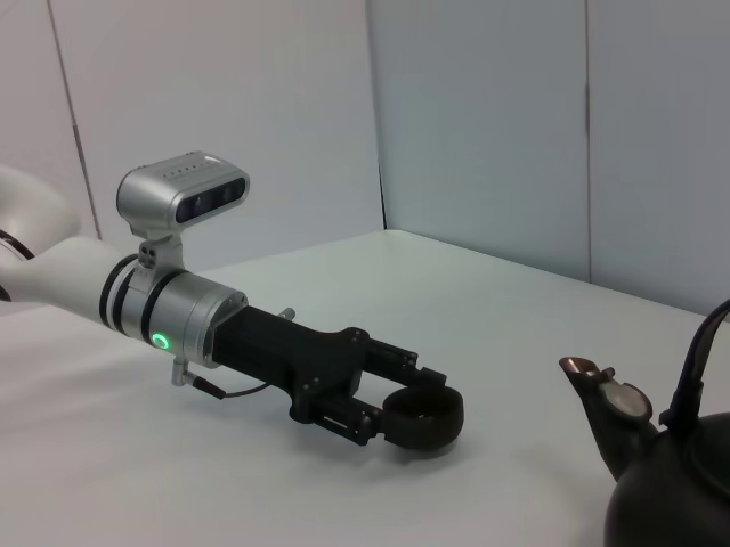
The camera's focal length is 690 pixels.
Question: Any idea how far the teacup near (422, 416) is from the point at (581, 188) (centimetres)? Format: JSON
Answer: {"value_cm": 38.0}

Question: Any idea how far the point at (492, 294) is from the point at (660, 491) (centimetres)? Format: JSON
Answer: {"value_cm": 47.4}

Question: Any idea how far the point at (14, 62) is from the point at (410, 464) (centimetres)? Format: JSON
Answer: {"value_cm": 63.5}

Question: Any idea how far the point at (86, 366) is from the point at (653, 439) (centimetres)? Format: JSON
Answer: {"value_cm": 51.3}

